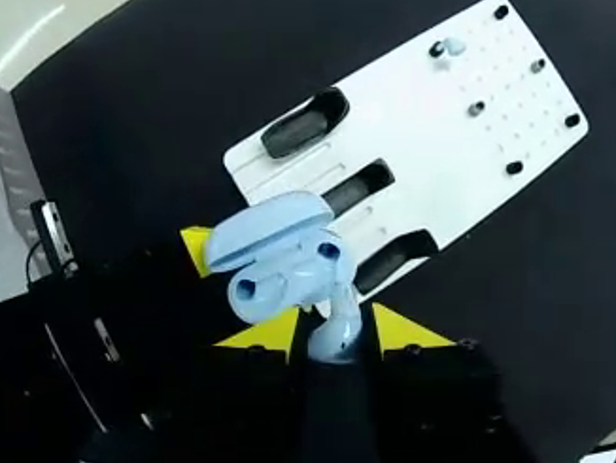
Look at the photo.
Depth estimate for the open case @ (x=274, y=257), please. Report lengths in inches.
5.7in.
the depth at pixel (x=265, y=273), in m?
0.146m.
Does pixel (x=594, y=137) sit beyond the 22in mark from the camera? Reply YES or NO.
NO.
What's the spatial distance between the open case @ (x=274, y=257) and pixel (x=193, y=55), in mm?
247mm.
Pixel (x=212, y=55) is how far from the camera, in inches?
12.3in.
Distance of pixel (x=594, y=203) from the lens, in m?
0.309m.
